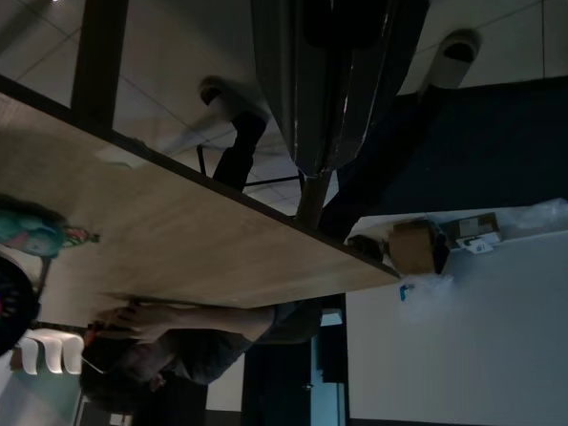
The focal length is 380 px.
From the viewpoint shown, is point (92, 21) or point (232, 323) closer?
point (92, 21)

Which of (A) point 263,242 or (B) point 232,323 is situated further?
(B) point 232,323

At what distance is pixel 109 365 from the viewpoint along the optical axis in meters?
0.921

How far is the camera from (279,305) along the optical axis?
1278 mm

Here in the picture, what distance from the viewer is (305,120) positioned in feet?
0.274

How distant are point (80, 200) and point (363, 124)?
0.410 meters

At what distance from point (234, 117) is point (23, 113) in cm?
108.7

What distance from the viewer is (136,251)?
58.3 centimetres

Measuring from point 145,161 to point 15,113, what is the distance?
101mm

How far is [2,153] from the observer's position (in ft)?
1.106

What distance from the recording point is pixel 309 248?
572 mm

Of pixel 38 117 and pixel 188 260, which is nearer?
pixel 38 117

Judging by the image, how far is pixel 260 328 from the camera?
107.0 centimetres

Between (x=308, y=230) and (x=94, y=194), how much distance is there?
263mm

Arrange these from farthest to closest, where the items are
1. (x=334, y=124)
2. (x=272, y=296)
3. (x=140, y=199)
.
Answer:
(x=272, y=296) → (x=140, y=199) → (x=334, y=124)

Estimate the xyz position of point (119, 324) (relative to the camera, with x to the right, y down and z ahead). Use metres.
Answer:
(-0.403, 0.273, 0.935)

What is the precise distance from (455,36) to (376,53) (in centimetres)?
114.4

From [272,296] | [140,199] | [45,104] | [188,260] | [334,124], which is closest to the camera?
[334,124]

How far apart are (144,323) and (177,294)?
149mm

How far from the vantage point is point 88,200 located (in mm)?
418

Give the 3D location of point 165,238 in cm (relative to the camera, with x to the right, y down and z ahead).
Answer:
(-16.3, 3.5, 52.9)

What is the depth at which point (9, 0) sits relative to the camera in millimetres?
951

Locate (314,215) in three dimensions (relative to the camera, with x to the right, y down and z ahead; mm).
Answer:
(62, 5, 771)
